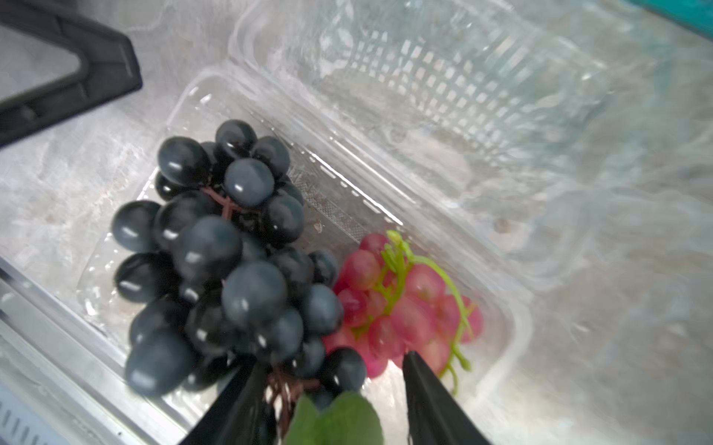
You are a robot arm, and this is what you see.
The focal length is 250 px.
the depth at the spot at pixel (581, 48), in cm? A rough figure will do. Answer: 15cm
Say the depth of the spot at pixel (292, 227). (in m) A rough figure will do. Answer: 0.10m
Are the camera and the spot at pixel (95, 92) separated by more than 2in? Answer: yes
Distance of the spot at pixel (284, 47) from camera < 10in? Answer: yes
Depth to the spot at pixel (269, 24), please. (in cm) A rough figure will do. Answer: 18cm
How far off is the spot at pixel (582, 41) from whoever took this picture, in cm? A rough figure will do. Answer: 15cm
